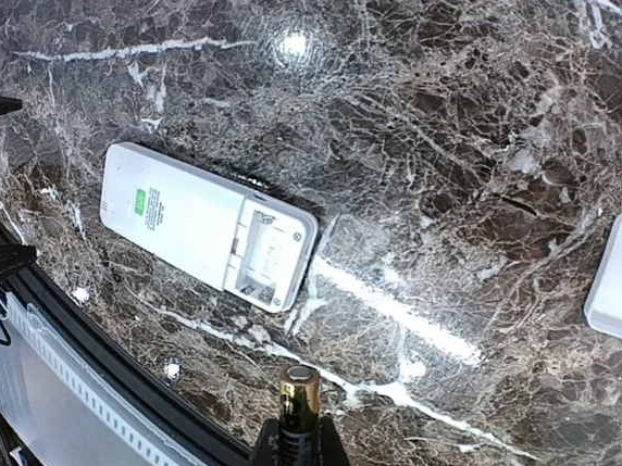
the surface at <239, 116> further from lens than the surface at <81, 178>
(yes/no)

no

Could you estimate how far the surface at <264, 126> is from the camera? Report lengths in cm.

~17.8 cm

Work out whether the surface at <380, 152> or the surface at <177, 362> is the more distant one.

the surface at <177, 362>

